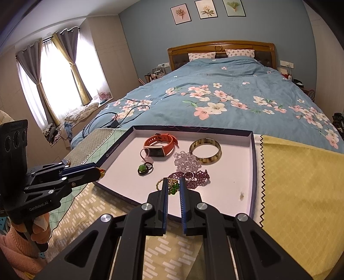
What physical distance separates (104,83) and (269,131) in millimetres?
2646

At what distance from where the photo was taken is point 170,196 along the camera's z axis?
0.649ft

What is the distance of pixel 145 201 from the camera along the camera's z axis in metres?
0.201

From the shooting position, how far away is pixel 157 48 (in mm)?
1998

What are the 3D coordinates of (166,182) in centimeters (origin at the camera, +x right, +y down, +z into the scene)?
(-0.5, 2.9, 11.5)

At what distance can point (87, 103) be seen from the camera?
2.043m

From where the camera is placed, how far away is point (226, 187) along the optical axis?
18.6 cm

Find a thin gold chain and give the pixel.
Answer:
(172, 187)

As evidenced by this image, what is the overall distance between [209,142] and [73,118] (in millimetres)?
2279

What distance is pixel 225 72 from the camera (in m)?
1.137

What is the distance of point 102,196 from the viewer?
22.4cm

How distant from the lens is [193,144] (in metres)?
0.268

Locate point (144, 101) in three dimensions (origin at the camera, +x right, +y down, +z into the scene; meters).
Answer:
(-0.218, -0.371, 0.963)

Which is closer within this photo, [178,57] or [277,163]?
[277,163]

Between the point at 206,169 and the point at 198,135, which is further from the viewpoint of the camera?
the point at 198,135

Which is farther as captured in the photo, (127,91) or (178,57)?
(127,91)

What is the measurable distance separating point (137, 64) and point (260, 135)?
9.860ft

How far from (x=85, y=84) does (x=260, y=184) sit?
112.39 inches
